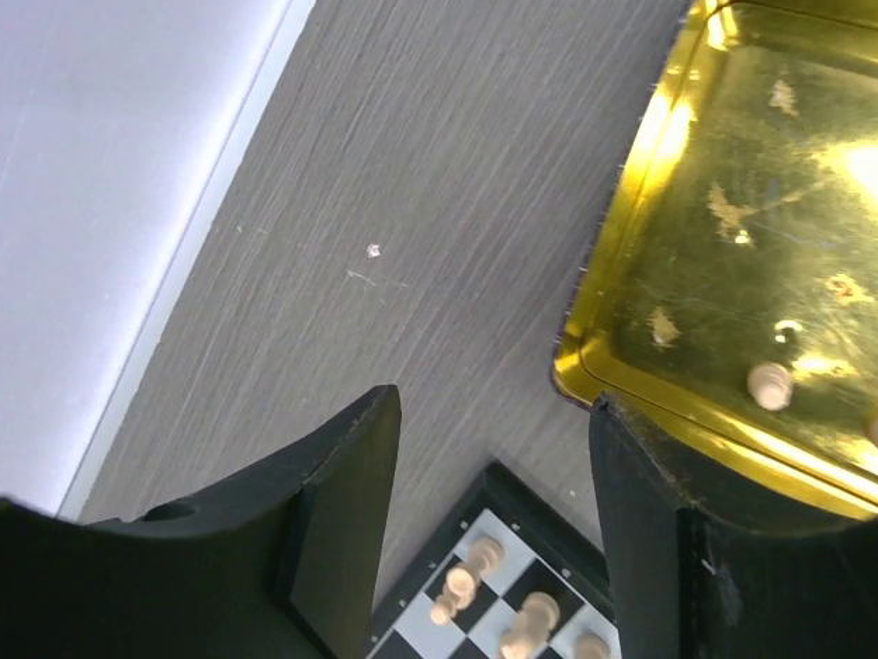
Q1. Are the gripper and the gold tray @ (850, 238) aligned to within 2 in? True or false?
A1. False

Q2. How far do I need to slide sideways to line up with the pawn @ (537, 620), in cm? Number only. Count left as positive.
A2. -2.0

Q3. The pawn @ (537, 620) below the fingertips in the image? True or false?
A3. True

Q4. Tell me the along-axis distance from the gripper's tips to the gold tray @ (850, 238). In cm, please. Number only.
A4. 9.6

